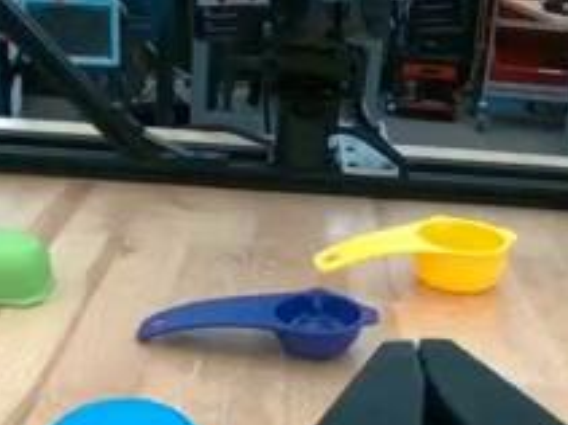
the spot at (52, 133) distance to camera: 0.811 metres
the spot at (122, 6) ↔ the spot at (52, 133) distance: 2.037 metres
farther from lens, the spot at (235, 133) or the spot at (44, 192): The spot at (235, 133)
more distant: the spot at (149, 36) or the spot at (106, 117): The spot at (149, 36)
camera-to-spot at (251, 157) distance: 0.789 metres
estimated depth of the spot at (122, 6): 2.746 metres
